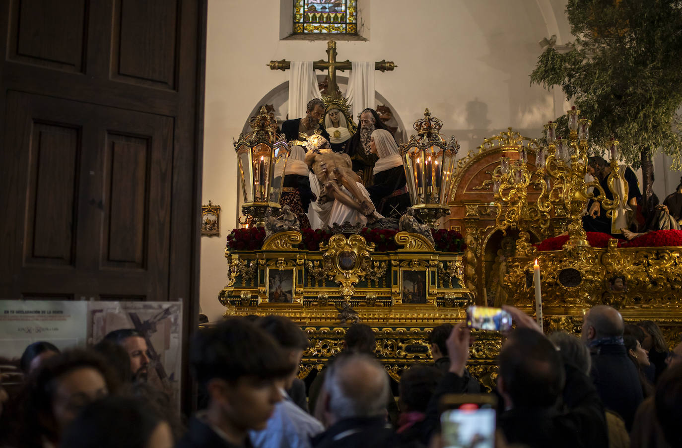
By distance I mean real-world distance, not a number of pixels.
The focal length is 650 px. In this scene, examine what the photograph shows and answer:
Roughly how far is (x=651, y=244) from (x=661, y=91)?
3960 mm

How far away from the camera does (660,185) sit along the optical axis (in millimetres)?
12398

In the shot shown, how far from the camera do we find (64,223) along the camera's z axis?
3.04 meters

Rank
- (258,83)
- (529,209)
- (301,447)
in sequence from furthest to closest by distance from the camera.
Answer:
(258,83)
(529,209)
(301,447)

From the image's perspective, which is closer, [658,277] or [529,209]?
[658,277]

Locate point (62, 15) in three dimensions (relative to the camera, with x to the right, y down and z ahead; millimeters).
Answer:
(-1344, -1008, 3125)

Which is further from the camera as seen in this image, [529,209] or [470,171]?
[470,171]

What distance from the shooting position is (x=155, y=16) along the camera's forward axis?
340cm

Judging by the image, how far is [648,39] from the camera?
1017 centimetres

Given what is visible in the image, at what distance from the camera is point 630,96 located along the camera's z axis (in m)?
10.5

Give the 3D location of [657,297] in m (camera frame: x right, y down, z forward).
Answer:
(3.47, 0.81, 7.10)

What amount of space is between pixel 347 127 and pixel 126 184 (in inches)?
335

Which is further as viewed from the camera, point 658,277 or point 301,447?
point 658,277

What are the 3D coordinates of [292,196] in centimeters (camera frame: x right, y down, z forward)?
(-74, -42, 979)

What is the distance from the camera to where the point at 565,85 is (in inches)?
458

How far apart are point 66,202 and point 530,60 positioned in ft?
43.0

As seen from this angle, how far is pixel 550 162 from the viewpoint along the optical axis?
7531 millimetres

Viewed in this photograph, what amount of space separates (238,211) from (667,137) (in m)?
8.24

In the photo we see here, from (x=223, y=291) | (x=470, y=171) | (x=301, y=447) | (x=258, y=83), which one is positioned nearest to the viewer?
(x=301, y=447)

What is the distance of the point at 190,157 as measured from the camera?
11.2ft

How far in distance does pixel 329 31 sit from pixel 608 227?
851cm

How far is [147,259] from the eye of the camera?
324 cm

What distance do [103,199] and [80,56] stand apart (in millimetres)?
704
